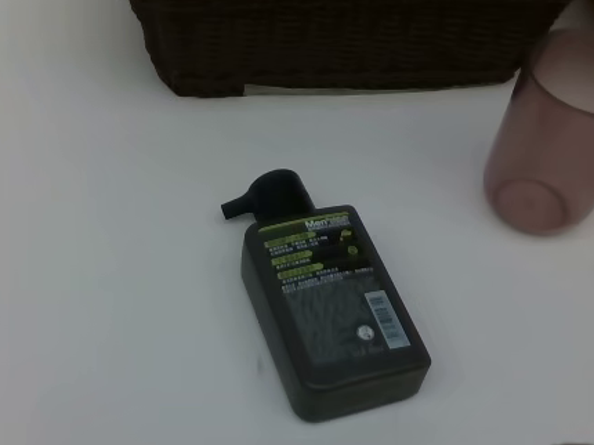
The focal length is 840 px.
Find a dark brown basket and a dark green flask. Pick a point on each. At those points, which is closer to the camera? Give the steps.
Dark brown basket: pixel (358, 20), depth ≈ 48.4 cm
Dark green flask: pixel (330, 299), depth ≈ 39.9 cm
Compare the depths: 39.9 < 48.4
Answer: dark green flask
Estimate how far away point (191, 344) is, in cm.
42.3
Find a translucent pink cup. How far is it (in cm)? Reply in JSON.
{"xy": [569, 130], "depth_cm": 41.1}
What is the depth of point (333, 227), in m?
0.42
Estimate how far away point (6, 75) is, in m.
0.54
